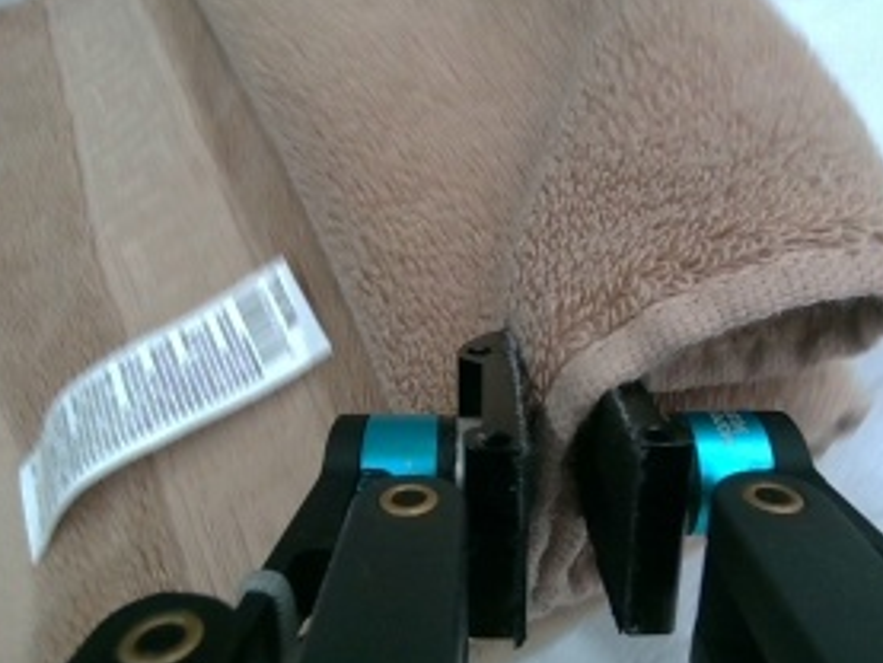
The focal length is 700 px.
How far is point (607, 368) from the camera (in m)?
0.09
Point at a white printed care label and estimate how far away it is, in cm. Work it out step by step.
Location: (186, 374)
Endpoints: (24, 491), (301, 297)
Size in the image = sqrt((301 - 24)^2 + (491 - 297)^2) = 338 px
Real size: about 8.6 cm
Distance = focal length * real size / size in the image = 700 * 8.6 / 338 = 17.8 cm
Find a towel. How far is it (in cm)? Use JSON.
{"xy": [565, 164], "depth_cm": 10.9}
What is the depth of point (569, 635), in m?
0.13
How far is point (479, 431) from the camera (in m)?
0.08
